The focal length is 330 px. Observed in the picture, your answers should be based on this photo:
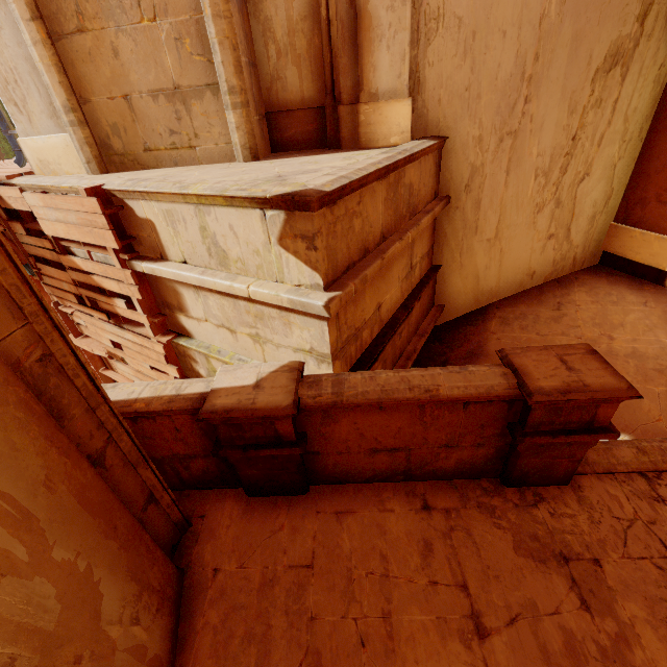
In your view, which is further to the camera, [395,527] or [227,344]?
[227,344]

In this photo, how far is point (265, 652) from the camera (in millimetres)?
2234

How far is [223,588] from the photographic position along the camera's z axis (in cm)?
256

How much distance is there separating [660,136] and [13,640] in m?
9.48

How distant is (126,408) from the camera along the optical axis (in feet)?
8.57

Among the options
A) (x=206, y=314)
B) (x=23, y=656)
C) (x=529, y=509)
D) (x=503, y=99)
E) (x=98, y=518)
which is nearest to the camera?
(x=23, y=656)

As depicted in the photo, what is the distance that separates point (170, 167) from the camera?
5.13 metres

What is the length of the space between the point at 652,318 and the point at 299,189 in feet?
22.1

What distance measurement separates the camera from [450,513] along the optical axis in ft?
9.41

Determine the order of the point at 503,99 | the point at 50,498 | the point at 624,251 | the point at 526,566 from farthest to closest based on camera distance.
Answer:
the point at 624,251, the point at 503,99, the point at 526,566, the point at 50,498

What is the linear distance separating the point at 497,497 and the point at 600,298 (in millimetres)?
5692

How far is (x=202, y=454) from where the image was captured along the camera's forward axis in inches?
117

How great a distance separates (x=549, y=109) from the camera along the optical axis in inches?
211

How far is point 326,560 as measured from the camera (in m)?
2.66

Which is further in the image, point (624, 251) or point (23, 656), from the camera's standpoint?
point (624, 251)

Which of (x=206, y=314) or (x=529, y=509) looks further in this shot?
(x=206, y=314)

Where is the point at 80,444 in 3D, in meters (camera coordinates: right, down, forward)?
(-1.46, 0.64, 1.92)

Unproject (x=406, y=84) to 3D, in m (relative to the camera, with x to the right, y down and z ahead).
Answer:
(1.01, -3.41, 4.57)

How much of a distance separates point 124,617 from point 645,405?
616 cm

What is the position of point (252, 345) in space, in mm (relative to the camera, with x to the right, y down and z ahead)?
(-1037, 154, 4281)

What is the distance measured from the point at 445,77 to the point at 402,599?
242 inches

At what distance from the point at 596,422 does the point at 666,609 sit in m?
1.24

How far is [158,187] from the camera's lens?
3.55 m
